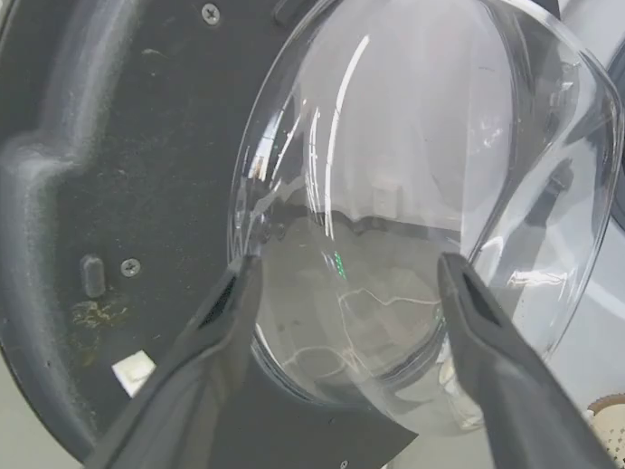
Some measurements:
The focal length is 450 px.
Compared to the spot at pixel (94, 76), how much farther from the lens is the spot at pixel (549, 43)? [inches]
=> 3
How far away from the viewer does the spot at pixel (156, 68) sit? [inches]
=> 7
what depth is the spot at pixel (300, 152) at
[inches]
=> 8
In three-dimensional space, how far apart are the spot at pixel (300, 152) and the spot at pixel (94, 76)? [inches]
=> 3
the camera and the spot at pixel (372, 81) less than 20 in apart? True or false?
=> true
